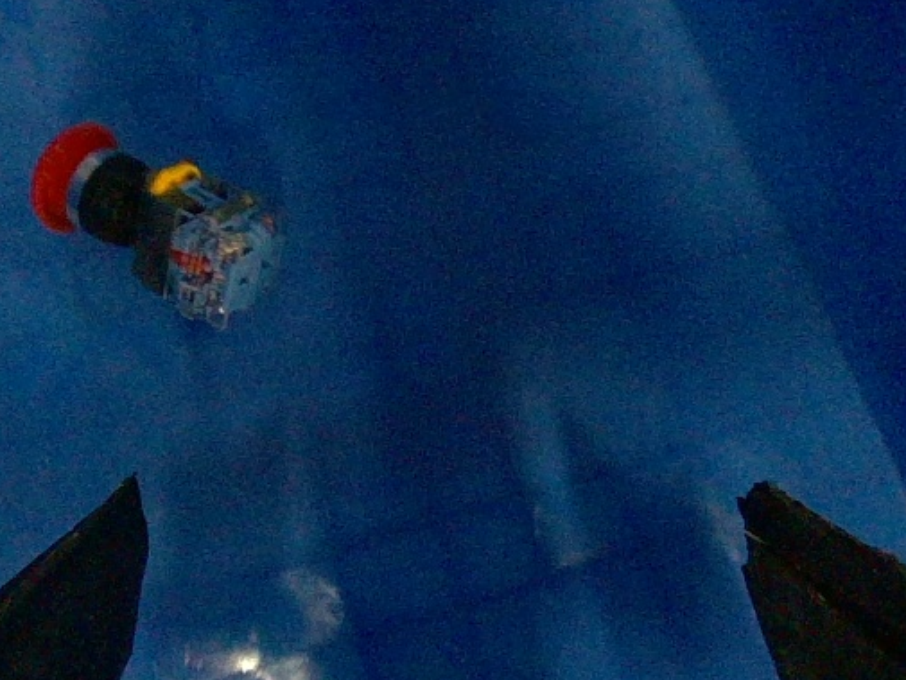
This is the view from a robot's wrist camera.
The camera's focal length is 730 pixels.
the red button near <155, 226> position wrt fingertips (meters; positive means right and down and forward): -0.067, -0.004, +0.110
